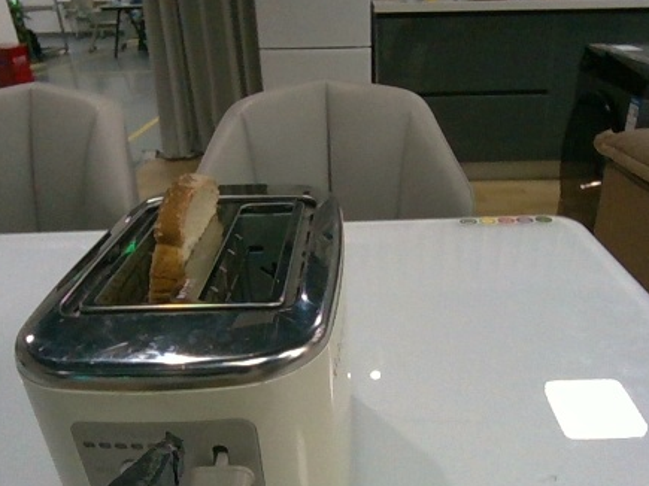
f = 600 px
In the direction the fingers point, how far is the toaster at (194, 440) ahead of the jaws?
12.2 cm ahead.
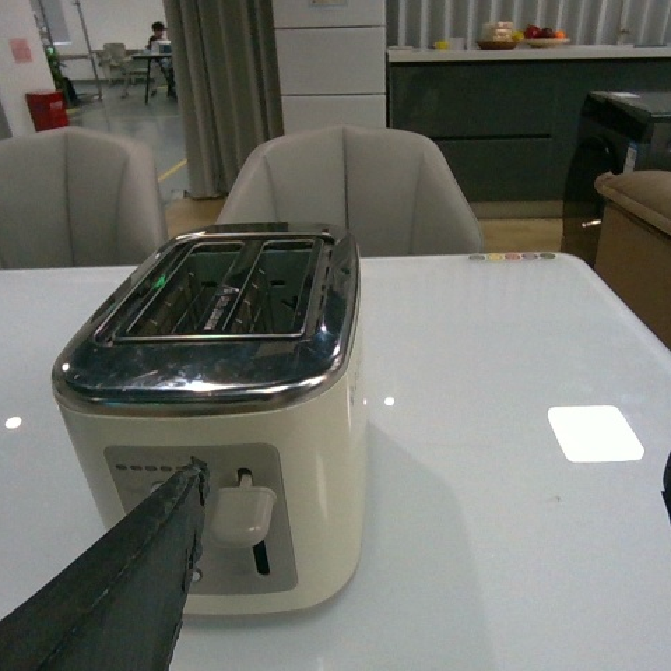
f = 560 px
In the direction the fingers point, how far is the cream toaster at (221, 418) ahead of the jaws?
12.3 cm ahead.
